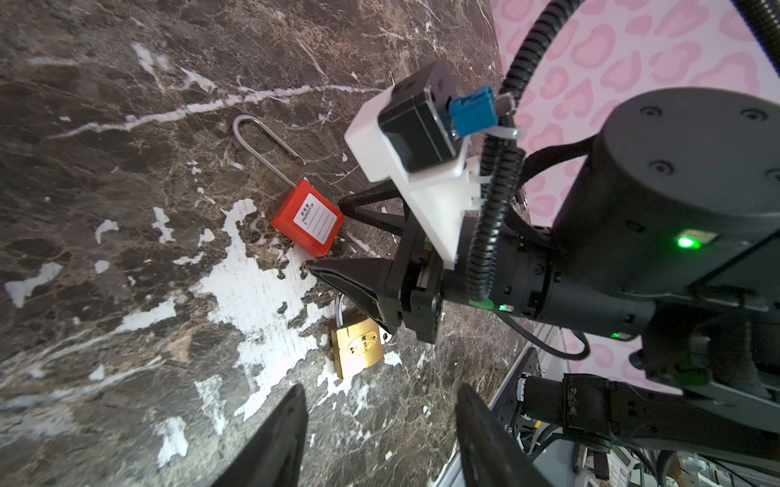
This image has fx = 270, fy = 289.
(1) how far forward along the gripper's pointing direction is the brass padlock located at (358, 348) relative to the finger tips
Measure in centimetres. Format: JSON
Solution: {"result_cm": 11.1}
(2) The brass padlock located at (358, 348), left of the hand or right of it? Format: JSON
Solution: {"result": "left"}
